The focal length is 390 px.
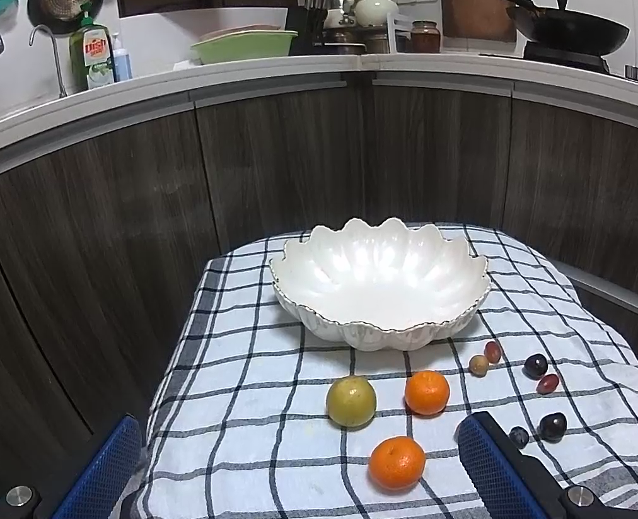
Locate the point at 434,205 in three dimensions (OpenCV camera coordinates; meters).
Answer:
(0.269, -0.130, 0.877)

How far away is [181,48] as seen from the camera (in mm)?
1055

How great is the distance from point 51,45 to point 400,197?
1023mm

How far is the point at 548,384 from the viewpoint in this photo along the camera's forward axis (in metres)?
0.346

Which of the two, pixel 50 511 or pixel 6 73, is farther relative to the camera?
pixel 6 73

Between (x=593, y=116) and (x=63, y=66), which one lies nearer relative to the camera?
(x=593, y=116)

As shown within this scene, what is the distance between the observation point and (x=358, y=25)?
121.6 centimetres

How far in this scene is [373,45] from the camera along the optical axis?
122.5cm

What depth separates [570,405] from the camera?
326mm

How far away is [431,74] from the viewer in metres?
0.744

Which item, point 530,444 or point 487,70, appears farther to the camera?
point 487,70

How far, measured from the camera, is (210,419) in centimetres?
35.3

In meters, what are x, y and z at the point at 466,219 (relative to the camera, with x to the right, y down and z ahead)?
(0.332, -0.096, 0.826)

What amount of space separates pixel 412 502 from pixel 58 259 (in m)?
0.592

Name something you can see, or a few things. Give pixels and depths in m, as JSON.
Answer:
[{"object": "wok", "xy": [575, 30], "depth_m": 0.600}, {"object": "empty white scalloped bowl", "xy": [380, 285], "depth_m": 0.558}, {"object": "yellow-green fruit", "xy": [350, 402], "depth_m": 0.328}, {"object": "green tub", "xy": [241, 46], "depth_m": 0.954}, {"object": "checked cloth", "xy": [279, 506], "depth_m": 0.267}]

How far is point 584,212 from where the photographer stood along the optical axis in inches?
24.18

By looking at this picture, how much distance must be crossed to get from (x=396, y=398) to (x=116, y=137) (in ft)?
1.813

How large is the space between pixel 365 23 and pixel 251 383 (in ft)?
4.174
